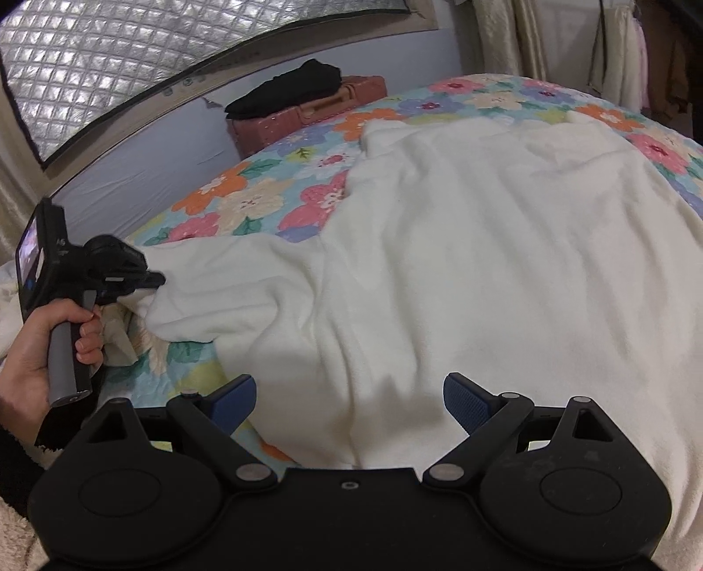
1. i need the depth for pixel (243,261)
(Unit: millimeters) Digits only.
395
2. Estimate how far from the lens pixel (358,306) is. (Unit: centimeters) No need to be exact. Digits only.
28
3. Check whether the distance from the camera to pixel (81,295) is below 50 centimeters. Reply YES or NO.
YES
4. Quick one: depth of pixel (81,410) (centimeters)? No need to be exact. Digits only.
30
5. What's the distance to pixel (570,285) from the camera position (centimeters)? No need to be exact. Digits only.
24
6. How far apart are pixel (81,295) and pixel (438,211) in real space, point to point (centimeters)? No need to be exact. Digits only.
38
